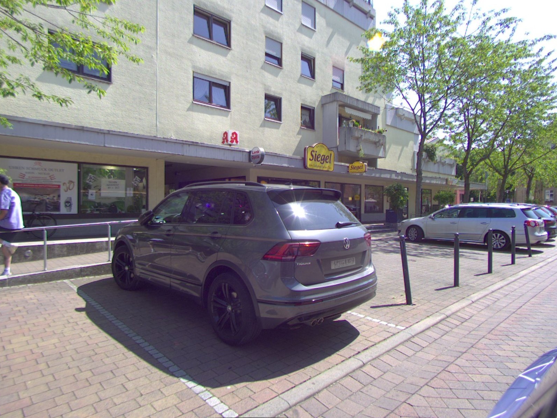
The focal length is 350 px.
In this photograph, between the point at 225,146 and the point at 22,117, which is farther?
the point at 225,146

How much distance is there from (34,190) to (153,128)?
4501mm

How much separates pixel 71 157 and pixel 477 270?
11.8 meters

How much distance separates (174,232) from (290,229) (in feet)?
5.84

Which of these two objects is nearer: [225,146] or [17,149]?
[17,149]

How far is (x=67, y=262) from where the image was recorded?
7103 mm

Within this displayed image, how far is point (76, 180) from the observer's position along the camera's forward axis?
11.0m

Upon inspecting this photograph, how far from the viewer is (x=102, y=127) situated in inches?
451

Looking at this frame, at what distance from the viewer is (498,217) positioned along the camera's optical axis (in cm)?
1194

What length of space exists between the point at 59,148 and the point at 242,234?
9.58m

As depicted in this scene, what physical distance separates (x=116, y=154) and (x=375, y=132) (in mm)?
14412

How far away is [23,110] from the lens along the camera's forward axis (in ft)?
32.3

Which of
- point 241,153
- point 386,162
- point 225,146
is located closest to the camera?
point 241,153

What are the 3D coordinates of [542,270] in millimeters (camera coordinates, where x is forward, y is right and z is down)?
(8175, 5856, 1322)

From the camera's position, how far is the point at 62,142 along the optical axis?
8987 millimetres

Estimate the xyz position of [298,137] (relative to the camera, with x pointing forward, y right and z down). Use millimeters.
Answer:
(18450, 1040, -3648)

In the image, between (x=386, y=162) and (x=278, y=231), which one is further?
(x=386, y=162)

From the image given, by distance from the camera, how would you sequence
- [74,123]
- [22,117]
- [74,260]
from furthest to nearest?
1. [74,123]
2. [22,117]
3. [74,260]

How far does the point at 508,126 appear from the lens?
2234 cm

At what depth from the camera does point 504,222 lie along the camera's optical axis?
38.7ft

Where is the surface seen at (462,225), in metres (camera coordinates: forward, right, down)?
(12.64, 6.41, 0.54)

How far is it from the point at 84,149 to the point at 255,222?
9.33 m

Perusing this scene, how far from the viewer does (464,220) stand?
12.6 m
